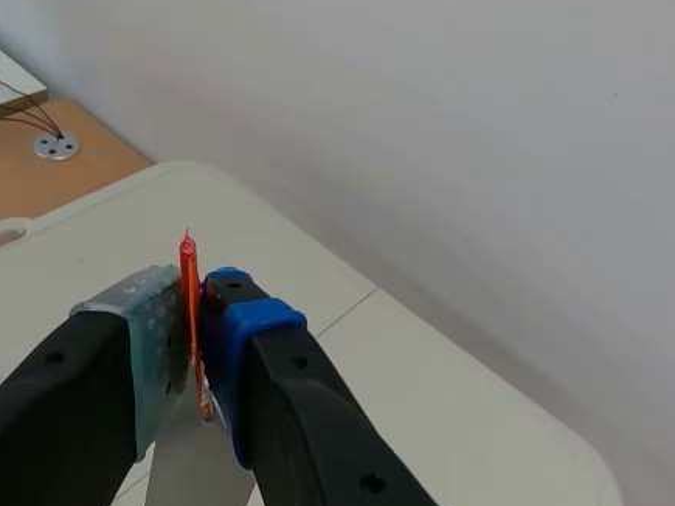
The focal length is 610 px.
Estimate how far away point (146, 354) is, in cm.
11.1
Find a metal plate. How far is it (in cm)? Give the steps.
Position in the image: (53, 148)
Edge pixels: (34, 145), (79, 145)
Apparent size = 79 − 34 = 45 px
Real size ≈ 7.2 cm
Distance from the camera = focal length × real size ÷ apparent size = 610 × 7.2 ÷ 45 = 97.6 cm
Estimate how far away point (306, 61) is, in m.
0.70
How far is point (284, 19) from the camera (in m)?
0.70
